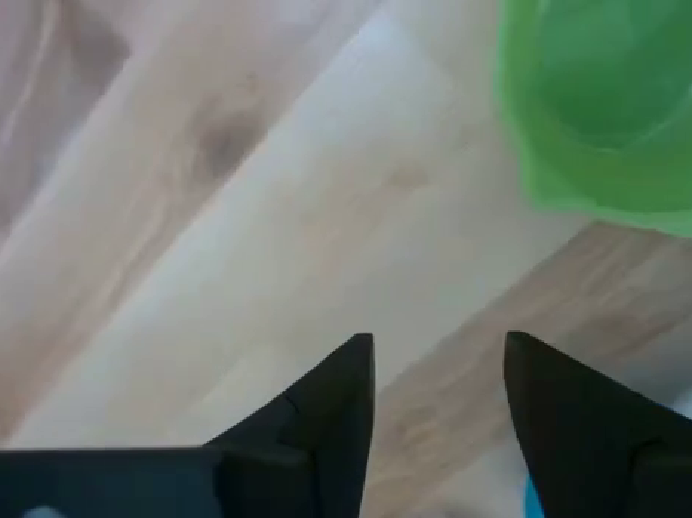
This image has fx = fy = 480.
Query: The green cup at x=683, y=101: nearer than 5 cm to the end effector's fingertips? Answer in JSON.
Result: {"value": false}
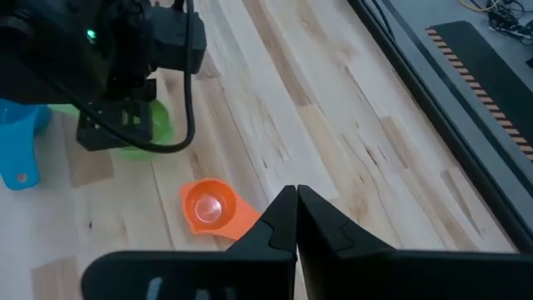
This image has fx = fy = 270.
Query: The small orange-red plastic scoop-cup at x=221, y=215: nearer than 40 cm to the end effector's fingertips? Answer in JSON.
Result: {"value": true}
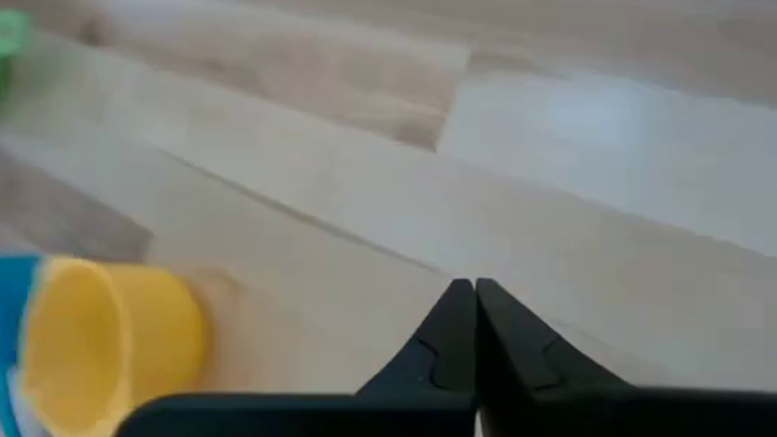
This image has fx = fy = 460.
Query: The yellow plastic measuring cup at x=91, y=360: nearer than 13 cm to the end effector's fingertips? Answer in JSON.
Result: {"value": false}
